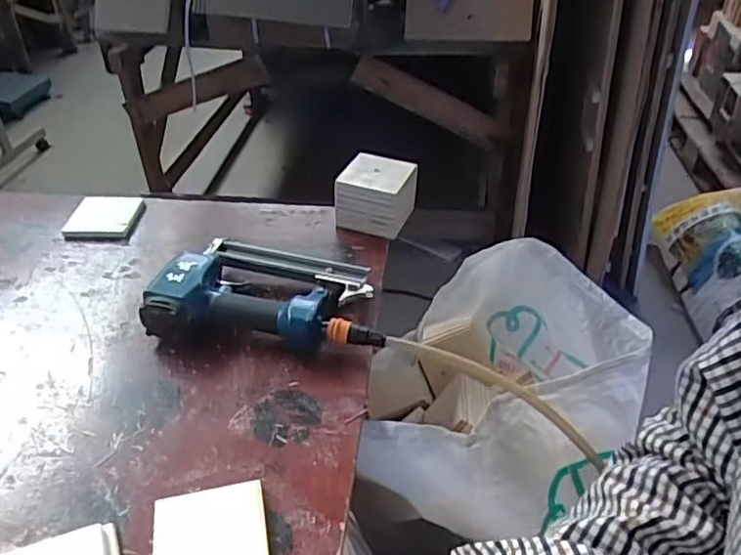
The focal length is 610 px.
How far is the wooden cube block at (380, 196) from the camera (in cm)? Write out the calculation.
Edges: (376, 155), (376, 236)
Actual size ≈ 12.0 cm
Size in pixels = 236 - 155 = 81 px
Depth = focal length × actual size / size in pixels = 610 × 12.0 / 81 = 90.4 cm
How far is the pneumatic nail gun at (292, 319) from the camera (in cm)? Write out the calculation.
Edges: (157, 275), (373, 298)
Actual size ≈ 26.4 cm
Size in pixels = √((373 - 157)² + (298 - 275)²) = 217 px
Depth = focal length × actual size / size in pixels = 610 × 26.4 / 217 = 74.2 cm
